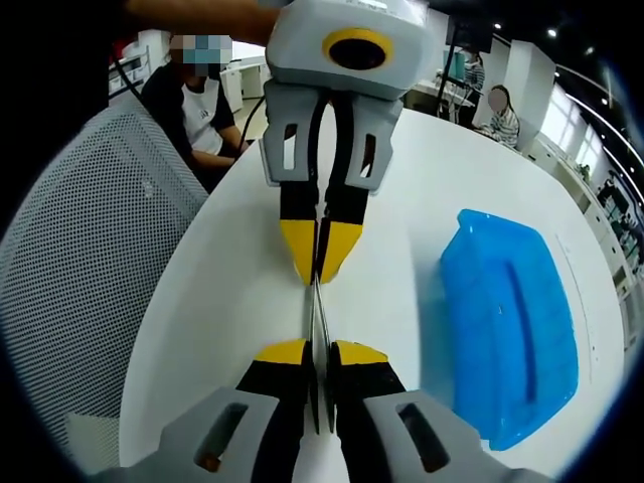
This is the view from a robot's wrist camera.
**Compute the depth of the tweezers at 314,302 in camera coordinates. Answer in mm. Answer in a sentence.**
That's 143 mm.

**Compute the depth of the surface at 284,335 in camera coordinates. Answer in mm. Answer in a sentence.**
That's 128 mm.

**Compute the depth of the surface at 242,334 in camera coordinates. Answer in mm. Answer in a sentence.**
That's 126 mm.

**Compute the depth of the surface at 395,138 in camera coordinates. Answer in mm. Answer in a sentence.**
That's 334 mm.

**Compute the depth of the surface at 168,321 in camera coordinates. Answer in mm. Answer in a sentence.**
That's 122 mm.

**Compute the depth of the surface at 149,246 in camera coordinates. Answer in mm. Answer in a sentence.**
That's 159 mm.

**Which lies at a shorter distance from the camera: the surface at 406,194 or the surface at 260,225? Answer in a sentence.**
The surface at 260,225 is closer.

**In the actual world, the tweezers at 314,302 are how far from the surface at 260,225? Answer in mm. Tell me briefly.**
87 mm

